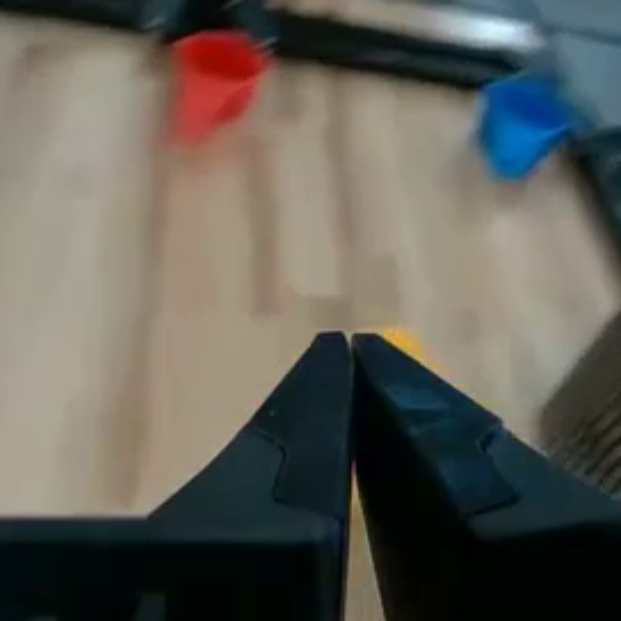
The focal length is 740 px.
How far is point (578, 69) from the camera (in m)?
2.906
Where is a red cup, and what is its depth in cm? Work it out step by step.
Pixel: (218, 55)
Opposite edges: (179, 85), (256, 85)
Apparent span = 256 − 179 = 77 px
True span ≈ 6.6 cm
Depth = focal length × true span / apparent span = 740 × 6.6 / 77 = 63.4 cm
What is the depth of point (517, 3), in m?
3.237
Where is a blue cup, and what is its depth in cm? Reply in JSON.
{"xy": [523, 117], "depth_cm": 70.9}
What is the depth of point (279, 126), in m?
0.664
